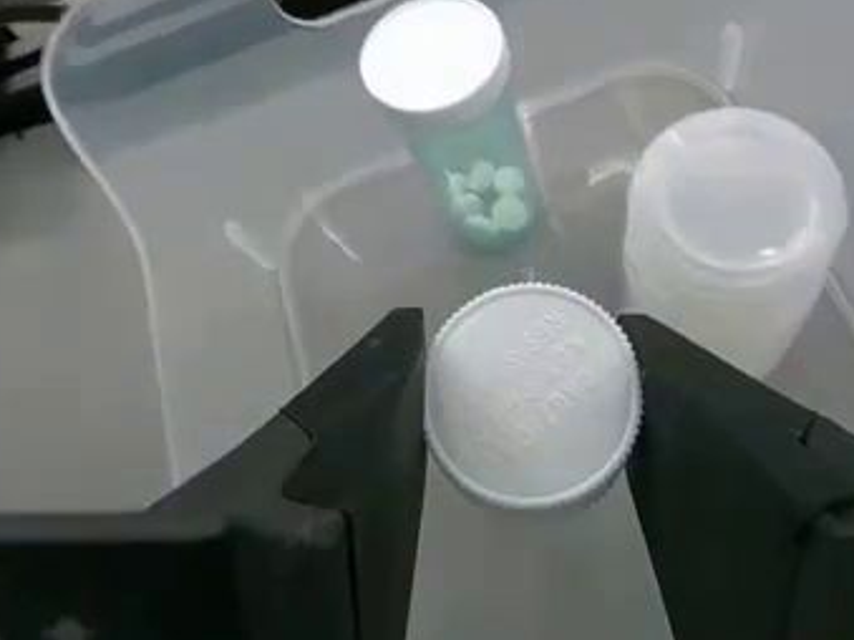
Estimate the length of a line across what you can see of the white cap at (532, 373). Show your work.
Physical size ≈ 2.6 cm
Opposite edges: (532, 283), (532, 510)
Apparent size = 510 − 283 = 227 px
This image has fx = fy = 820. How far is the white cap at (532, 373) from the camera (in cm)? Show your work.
Distance from the camera = focal length × physical size / apparent size = 820 × 2.6 / 227 = 9.4 cm
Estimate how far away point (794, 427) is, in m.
0.07
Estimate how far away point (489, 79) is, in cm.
14.3
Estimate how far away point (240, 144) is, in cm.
23.0
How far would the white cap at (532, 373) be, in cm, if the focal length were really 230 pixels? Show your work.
Distance from the camera = focal length × physical size / apparent size = 230 × 2.6 / 227 = 2.6 cm
